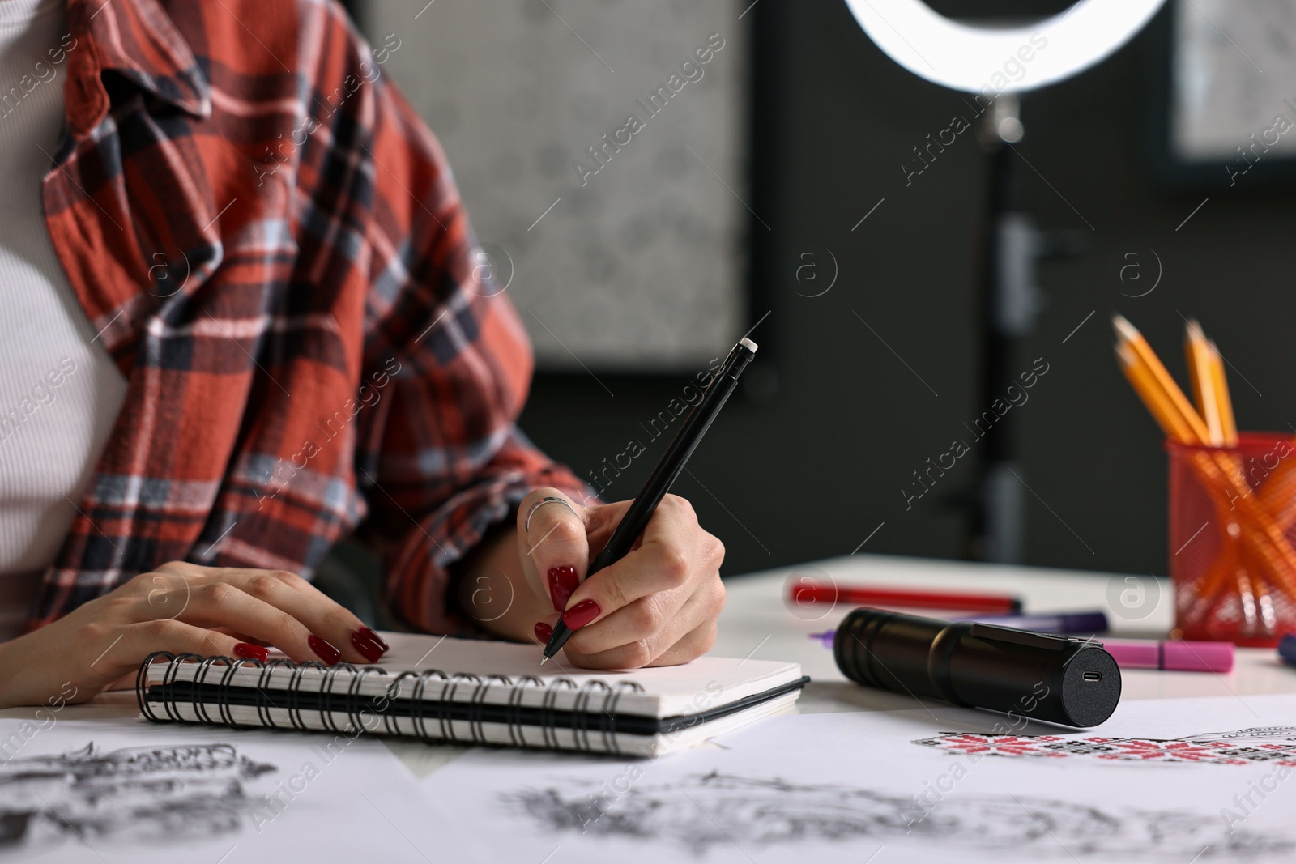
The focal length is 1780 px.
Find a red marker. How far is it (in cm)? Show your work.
Pixel: (900, 597)
Edge pixels: (788, 592), (1019, 605)
Size in the image = √((1019 - 788)² + (605 - 592)²) = 231 px
Real size ≈ 11.4 cm
Depth = focal length · real size / size in the image = 1780 · 11.4 / 231 = 87.8 cm
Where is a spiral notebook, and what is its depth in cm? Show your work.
Pixel: (473, 695)
Edge pixels: (136, 691), (795, 701)
Size in the image = √((795 - 136)² + (701 - 691)²) = 659 px
Real size ≈ 21.5 cm
Depth = focal length · real size / size in the image = 1780 · 21.5 / 659 = 58.1 cm
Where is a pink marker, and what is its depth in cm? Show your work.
Pixel: (1170, 654)
Edge pixels: (1103, 647), (1231, 658)
Size in the image = √((1231 - 1103)² + (658 - 647)²) = 128 px
Real size ≈ 5.1 cm
Depth = focal length · real size / size in the image = 1780 · 5.1 / 128 = 70.9 cm
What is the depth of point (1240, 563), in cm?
75.7
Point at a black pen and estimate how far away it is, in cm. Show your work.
Pixel: (662, 475)
Edge pixels: (541, 665), (751, 341)
Size in the image = √((751 - 541)² + (665 - 341)²) = 386 px
Real size ≈ 13.5 cm
Depth = focal length · real size / size in the image = 1780 · 13.5 / 386 = 62.3 cm
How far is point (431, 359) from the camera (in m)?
0.865
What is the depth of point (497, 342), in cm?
89.4
